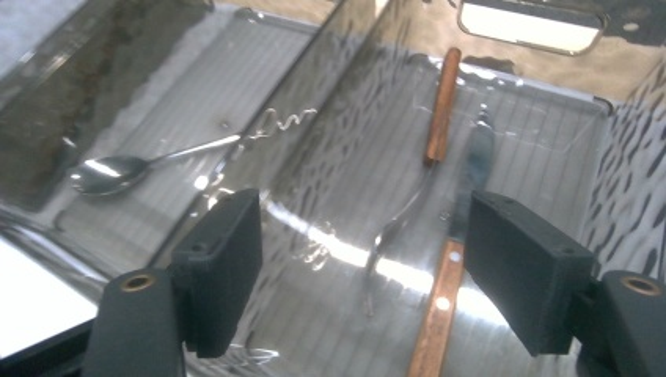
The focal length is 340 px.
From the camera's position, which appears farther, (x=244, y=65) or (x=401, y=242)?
(x=244, y=65)

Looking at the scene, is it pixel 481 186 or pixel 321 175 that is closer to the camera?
pixel 321 175

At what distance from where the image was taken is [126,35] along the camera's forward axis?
0.263 meters

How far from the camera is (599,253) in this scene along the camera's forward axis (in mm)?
167

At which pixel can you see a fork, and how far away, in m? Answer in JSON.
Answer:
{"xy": [428, 165], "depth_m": 0.237}

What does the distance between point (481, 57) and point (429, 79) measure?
4.0cm

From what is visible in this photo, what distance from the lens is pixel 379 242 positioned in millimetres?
216

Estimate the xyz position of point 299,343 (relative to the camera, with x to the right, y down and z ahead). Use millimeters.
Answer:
(-19, 88, 194)

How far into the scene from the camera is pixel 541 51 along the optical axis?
231mm

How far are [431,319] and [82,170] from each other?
0.255 meters

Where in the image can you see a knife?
(457,259)

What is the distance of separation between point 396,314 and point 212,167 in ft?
0.546

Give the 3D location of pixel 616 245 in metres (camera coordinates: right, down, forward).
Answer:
(0.130, 0.026, 0.155)

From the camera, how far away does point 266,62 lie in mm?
301

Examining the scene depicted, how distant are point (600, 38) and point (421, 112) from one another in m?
0.114

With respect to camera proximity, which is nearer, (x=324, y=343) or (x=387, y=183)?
(x=324, y=343)

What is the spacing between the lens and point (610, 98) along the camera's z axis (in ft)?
0.768

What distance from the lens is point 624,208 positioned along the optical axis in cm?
16.2

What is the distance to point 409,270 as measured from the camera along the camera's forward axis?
0.675 ft
